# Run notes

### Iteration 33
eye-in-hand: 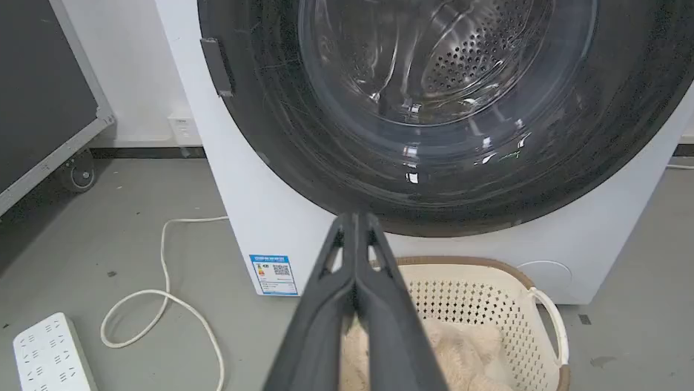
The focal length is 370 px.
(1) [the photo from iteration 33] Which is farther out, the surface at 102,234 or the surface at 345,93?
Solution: the surface at 102,234
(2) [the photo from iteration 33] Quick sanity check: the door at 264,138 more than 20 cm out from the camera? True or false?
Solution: true

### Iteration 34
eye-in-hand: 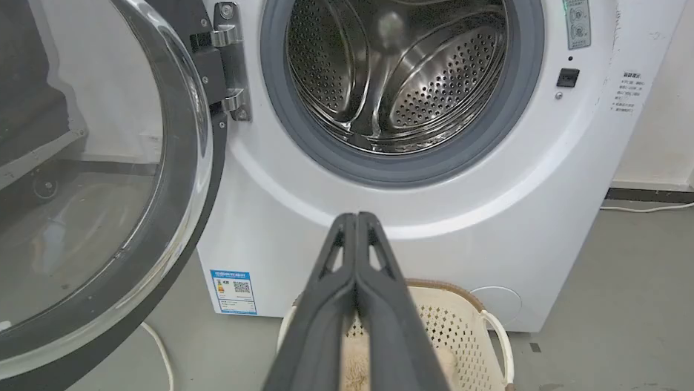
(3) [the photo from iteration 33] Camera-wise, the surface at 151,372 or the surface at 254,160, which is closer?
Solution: the surface at 254,160
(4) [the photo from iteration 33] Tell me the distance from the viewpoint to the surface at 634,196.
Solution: roughly 46.3 cm
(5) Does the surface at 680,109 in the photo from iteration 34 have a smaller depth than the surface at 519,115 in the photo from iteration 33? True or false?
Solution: false
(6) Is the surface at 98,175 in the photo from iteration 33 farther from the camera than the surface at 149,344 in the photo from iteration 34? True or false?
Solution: true
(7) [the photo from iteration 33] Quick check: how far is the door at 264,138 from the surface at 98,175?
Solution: roughly 103.8 cm
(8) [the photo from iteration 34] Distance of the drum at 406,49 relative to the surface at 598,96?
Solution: roughly 42.3 cm
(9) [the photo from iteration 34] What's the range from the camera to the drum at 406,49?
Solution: roughly 75.3 cm
